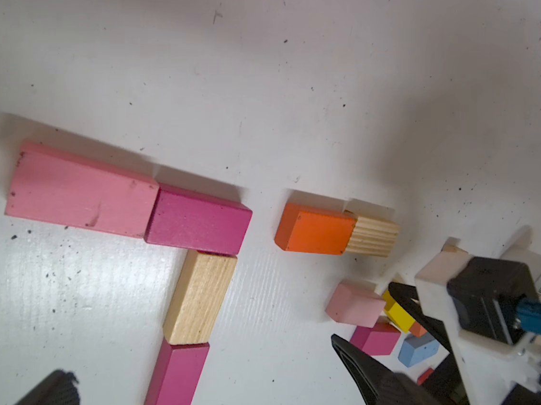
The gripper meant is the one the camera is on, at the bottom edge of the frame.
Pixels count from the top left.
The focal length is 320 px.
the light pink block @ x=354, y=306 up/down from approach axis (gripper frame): Down 4.5 inches.
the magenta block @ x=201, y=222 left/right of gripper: Left.
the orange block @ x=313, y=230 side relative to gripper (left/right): Right.
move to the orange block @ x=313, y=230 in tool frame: Right 2.3 inches, down 1.1 inches, forward 5.2 inches.
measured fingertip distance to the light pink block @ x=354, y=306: 8.7 inches.
